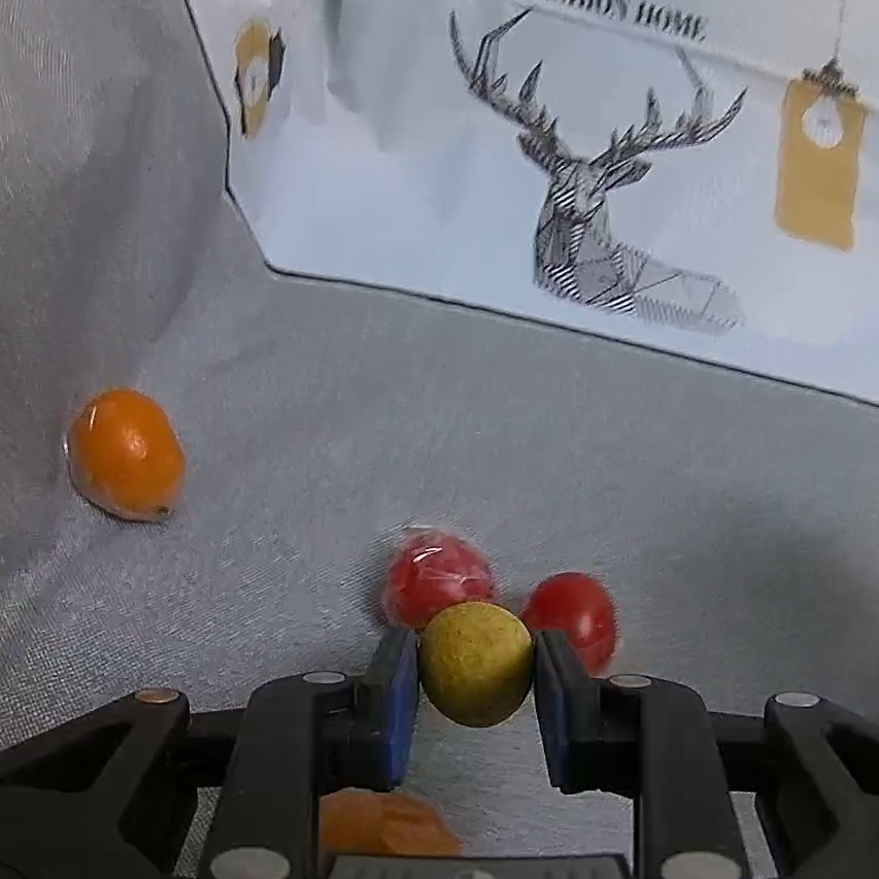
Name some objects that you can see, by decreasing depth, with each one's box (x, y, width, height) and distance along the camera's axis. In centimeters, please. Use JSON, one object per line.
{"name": "orange tomato", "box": [66, 390, 119, 130], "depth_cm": 22.0}
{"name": "red tomato", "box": [521, 572, 97, 102], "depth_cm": 21.4}
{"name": "red tomato", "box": [381, 530, 115, 101], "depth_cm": 21.2}
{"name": "orange tomato", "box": [318, 789, 145, 68], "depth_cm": 14.7}

